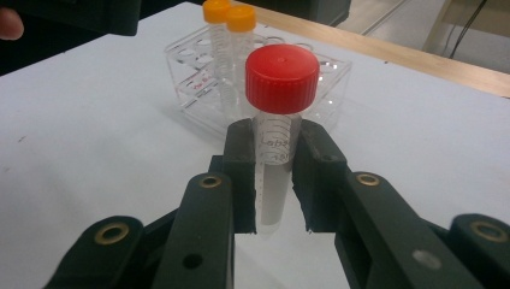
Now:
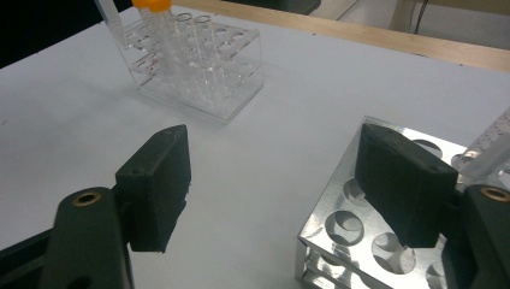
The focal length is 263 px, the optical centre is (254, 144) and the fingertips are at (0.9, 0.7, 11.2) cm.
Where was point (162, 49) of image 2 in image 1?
[229, 75]
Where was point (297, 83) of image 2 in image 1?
[378, 126]
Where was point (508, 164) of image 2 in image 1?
out of view
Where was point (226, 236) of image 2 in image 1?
out of view
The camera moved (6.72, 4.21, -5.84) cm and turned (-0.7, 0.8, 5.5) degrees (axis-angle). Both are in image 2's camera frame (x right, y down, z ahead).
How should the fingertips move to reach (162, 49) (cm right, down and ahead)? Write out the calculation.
Same point in image 1: (229, 75)
Lens distortion: small
Corrected for the turn = (229, 75) rotated by (0.7, -0.8, -5.5) degrees = (219, 74)
Disparity in x = 219 − 162 = 57 px
Pixels from centre = 219 − 254 = -35 px
Depth = (focal length × move right − pixels from centre × move ahead) ÷ disparity = (263 × 6.72 − (-35) × (-5.84)) ÷ 57 = (1767.36 − 204.4) ÷ 57 = 1562.96 ÷ 57 = 27.4 cm
Right of the camera = (x − centre x) × depth ÷ focal length = (162 − 254) × 27.4 ÷ 263 = -9.6 cm
Down from the camera = (y − centre y) × depth ÷ focal length = (49 − 144) × 27.4 ÷ 263 = -9.9 cm
Offset = (right, down, depth) − fingertips = (-9.6, -9.9, 27.4) − (0.9, 0.7, 11.2) = (-10.5, -10.6, 16.2) cm
Between the fingers? no
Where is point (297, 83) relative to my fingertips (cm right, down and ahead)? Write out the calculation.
Same point in image 1: (378, 126)
Lens distortion: small
Corrected for the turn = (378, 126) rotated by (0.7, -0.8, -5.5) degrees = (371, 111)
Disparity in x = 371 − 297 = 74 px
Pixels from centre = 371 − 254 = 117 px
Depth = (focal length × move right − pixels from centre × move ahead) ÷ disparity = (263 × 6.72 − 117 × (-5.84)) ÷ 74 = (1767.36 − (-683.28)) ÷ 74 = 2450.64 ÷ 74 = 33.1 cm
Right of the camera = (x − centre x) × depth ÷ focal length = (297 − 254) × 33.1 ÷ 263 = 5.4 cm
Down from the camera = (y − centre y) × depth ÷ focal length = (83 − 144) × 33.1 ÷ 263 = -7.7 cm
Offset = (right, down, depth) − fingertips = (5.4, -7.7, 33.1) − (0.9, 0.7, 11.2) = (4.5, -8.4, 21.9) cm
Between the fingers? no
